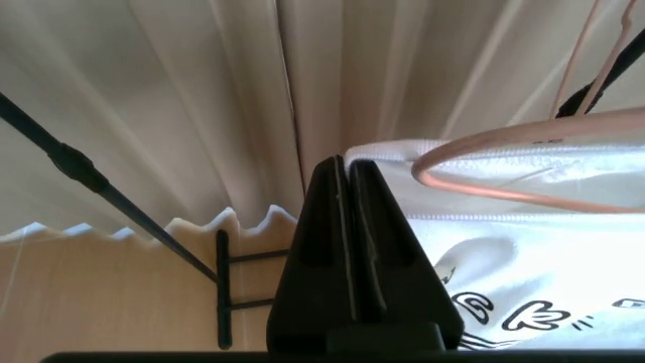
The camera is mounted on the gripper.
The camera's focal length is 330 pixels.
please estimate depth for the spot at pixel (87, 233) 128.3 cm
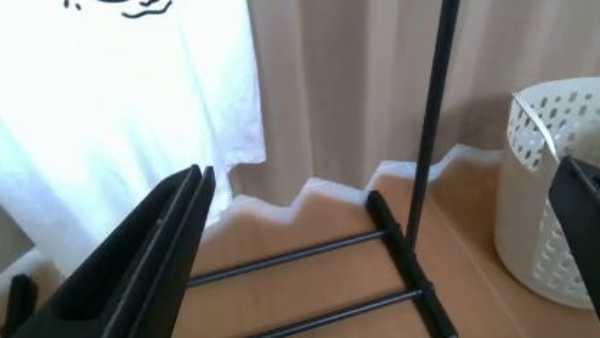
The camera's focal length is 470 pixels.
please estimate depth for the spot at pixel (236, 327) 89.4 cm
